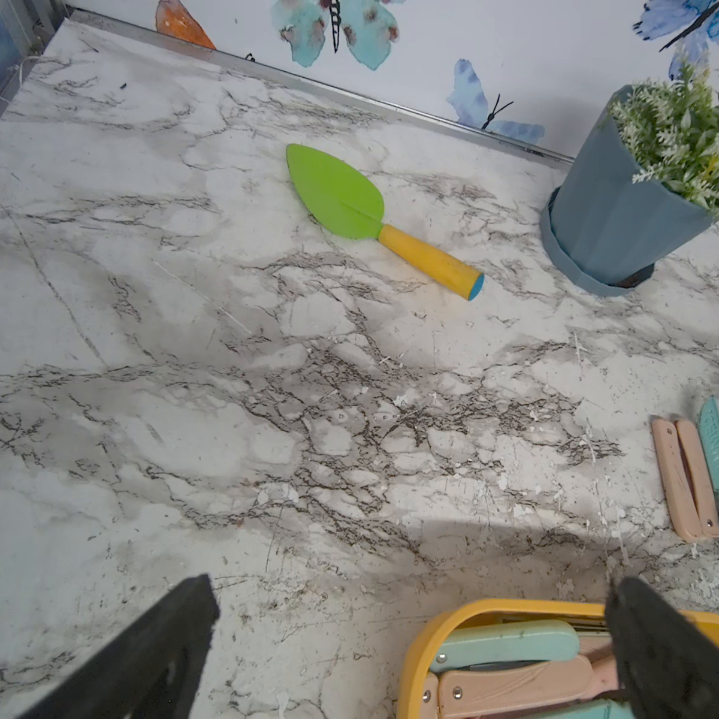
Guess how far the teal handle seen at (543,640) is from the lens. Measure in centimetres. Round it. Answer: 24
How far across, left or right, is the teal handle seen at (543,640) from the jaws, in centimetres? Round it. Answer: right 8
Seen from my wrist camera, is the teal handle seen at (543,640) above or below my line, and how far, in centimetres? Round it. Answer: down 16
